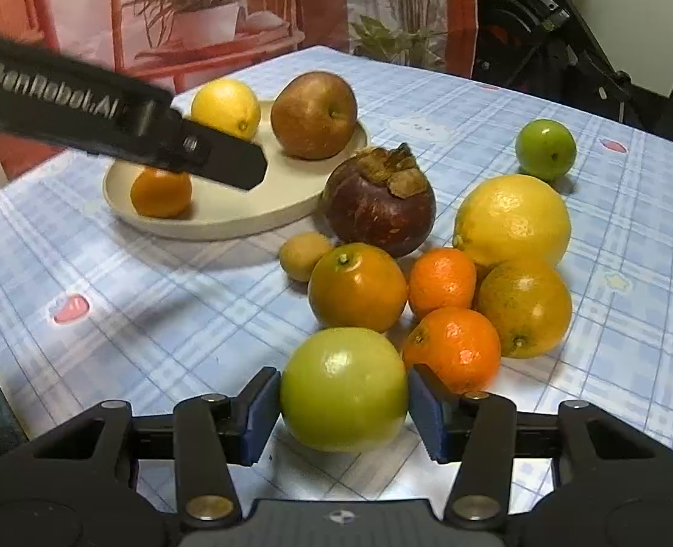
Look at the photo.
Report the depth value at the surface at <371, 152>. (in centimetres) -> 22.7 cm
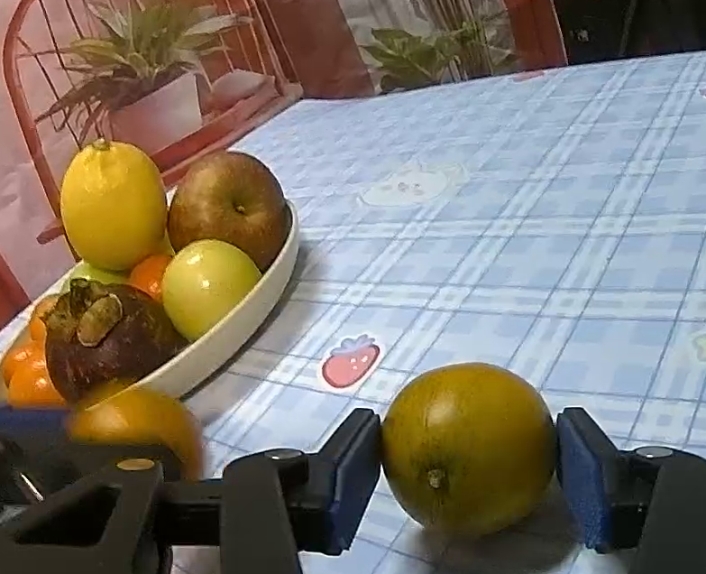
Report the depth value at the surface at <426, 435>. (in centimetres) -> 13.3 cm
